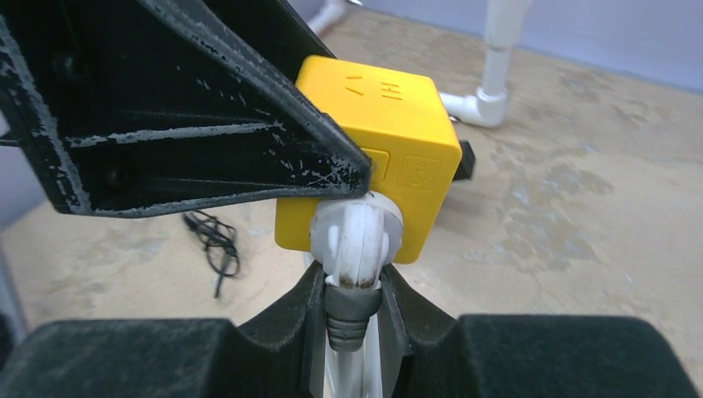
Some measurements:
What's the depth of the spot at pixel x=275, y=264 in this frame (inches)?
About 15.3 inches
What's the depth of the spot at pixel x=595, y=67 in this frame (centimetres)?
About 49.8 centimetres
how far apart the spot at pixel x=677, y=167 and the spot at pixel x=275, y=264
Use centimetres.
About 43.1 centimetres
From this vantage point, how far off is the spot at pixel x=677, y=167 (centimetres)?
About 36.6 centimetres
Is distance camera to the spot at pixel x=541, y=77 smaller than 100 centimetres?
Yes
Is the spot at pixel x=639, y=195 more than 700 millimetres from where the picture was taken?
No
